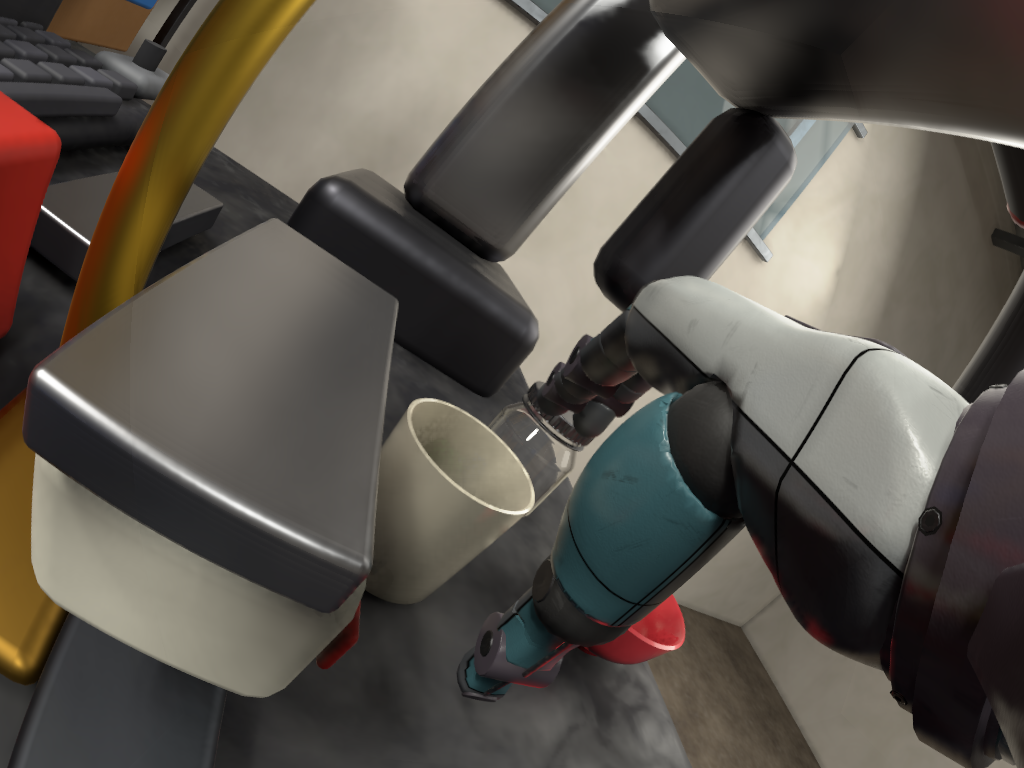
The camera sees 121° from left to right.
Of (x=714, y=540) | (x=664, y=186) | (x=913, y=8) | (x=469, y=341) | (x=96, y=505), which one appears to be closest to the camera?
(x=96, y=505)

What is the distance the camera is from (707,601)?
3.130m

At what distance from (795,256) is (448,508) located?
2342mm

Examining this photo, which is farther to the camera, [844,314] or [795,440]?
[844,314]

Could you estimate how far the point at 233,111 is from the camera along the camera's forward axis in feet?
0.291

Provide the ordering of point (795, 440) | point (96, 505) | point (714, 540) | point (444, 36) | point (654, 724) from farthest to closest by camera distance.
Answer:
point (444, 36), point (654, 724), point (714, 540), point (795, 440), point (96, 505)

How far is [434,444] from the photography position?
23.6 cm

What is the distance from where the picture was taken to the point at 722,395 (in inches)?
3.60

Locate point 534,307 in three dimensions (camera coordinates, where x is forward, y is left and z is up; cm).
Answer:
(188.3, -8.8, 29.9)

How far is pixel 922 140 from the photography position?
5.801 ft

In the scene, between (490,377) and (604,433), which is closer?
(490,377)

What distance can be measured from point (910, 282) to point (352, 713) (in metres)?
3.249

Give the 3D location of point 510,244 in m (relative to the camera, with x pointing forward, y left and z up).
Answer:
(0.545, 0.002, 0.161)

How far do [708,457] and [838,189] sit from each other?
251.6 centimetres

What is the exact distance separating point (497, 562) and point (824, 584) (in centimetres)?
24.6

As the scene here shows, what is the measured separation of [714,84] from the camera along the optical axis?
326 mm

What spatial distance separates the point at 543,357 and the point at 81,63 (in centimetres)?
181.6

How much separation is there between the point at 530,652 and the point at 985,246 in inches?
159.66

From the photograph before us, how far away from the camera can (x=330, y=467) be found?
5.9 centimetres

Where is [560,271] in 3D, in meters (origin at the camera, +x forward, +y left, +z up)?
(1.832, -0.187, 0.433)

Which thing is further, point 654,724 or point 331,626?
point 654,724

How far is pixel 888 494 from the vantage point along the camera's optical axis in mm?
53

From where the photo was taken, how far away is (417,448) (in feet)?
0.584
